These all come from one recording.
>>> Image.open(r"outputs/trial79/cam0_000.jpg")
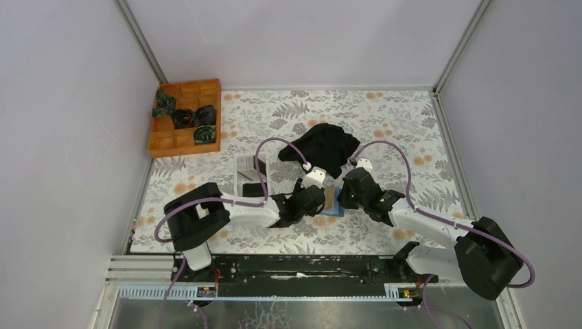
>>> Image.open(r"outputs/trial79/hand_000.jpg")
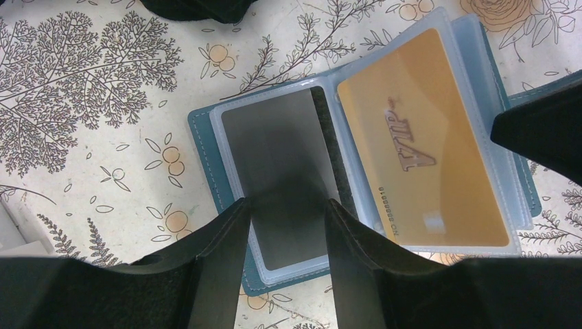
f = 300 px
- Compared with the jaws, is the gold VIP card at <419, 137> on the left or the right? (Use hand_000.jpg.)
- Right.
